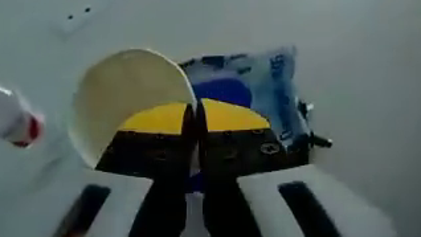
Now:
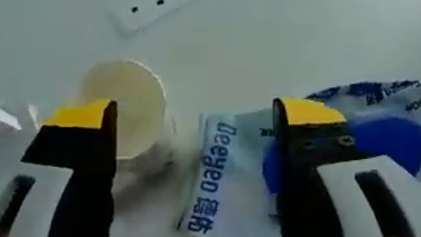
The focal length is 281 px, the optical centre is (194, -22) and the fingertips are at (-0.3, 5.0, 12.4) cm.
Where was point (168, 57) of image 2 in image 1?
[94, 48]
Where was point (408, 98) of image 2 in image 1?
[239, 66]
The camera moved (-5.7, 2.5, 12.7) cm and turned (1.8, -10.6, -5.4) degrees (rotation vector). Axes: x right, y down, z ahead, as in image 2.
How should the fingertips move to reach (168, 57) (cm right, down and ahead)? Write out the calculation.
Match in image 1: (94, 48)
Lens distortion: too large to triangulate
Estimated depth ≈ 27.4 cm
Right of the camera ≈ -2.6 cm
Down from the camera ≈ 8.0 cm
Offset = (right, down, depth) - fingertips = (-2.6, 8.0, 27.4) - (-0.3, 5.0, 12.4) = (-2.3, 3.0, 15.0) cm
Between the fingers? no
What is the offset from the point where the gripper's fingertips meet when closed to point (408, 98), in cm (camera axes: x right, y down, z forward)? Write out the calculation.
Match in image 1: (239, 66)
Lens distortion: too large to triangulate
Estimated depth ≈ 13.5 cm
Right of the camera ≈ 14.5 cm
Down from the camera ≈ 8.1 cm
Offset = (right, down, depth) - fingertips = (14.5, 8.1, 13.5) - (-0.3, 5.0, 12.4) = (14.8, 3.1, 1.1) cm
Between the fingers? no
